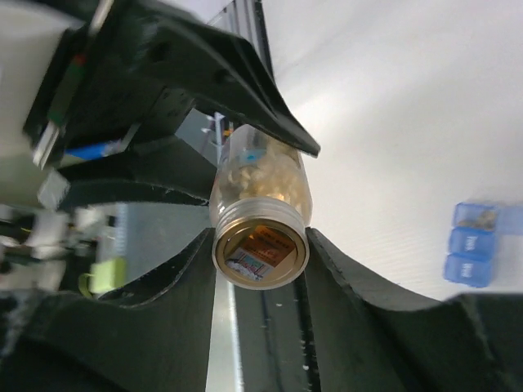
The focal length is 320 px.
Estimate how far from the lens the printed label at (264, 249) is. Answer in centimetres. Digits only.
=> 12.7
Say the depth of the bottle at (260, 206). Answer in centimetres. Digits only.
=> 12.5
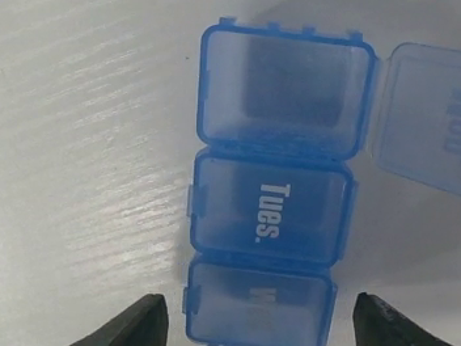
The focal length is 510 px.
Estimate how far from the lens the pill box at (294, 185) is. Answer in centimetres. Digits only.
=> 12.5
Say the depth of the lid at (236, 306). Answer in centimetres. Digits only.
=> 14.0
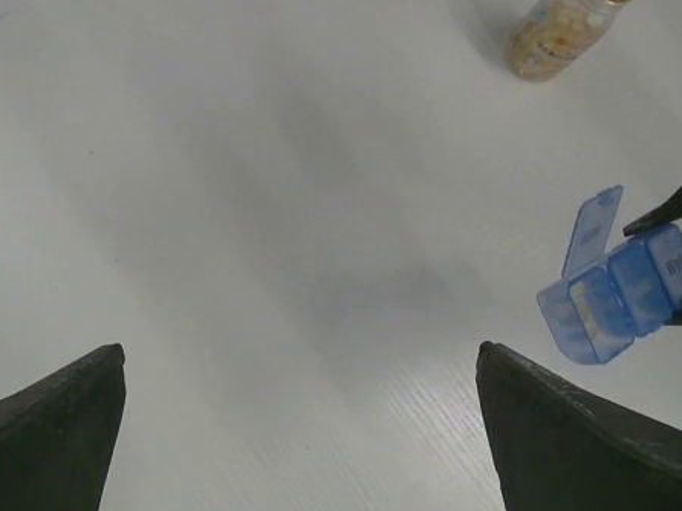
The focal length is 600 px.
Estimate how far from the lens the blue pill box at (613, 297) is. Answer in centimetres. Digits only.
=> 26.7
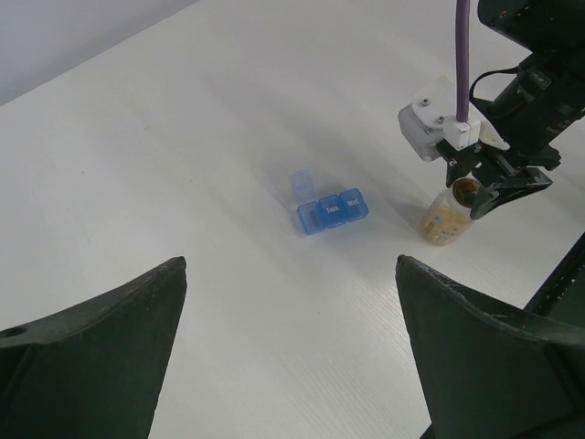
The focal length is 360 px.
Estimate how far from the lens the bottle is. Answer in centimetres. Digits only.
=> 40.9
